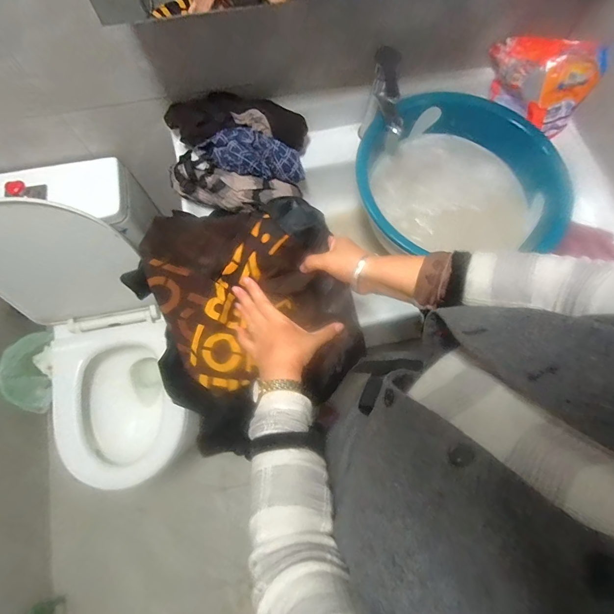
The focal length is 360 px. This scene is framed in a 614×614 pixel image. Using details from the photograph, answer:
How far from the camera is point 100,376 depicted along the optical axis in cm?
111.5

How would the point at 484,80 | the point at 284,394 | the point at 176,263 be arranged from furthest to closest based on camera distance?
the point at 484,80 > the point at 176,263 > the point at 284,394

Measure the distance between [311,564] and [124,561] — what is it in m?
1.24

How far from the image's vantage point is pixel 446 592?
0.17 meters

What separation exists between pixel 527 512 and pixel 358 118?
0.80 meters

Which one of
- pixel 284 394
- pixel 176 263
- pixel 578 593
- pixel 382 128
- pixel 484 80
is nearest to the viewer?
pixel 578 593

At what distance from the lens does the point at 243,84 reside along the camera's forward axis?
0.69 meters

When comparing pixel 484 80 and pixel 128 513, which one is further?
pixel 128 513

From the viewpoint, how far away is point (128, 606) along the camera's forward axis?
3.789ft

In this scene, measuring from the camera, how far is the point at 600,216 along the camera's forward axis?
0.71 m

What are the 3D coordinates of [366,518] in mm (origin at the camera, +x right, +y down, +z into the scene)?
(41, 144, 246)

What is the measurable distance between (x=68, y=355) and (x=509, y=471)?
107.1cm

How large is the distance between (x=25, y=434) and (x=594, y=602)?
4.804 feet

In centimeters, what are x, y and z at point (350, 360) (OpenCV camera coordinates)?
(6.9, 8.6, 57.7)

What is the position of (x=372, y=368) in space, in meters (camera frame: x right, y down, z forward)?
(0.093, 0.087, 0.510)

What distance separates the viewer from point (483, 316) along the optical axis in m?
0.34

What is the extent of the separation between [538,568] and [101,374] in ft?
4.00

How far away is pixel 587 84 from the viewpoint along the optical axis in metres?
0.69

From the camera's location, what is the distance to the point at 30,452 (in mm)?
1155

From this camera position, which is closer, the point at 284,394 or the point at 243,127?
the point at 284,394

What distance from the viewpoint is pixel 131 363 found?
1.16m

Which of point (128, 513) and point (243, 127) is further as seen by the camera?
point (128, 513)

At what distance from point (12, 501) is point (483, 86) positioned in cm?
167.7
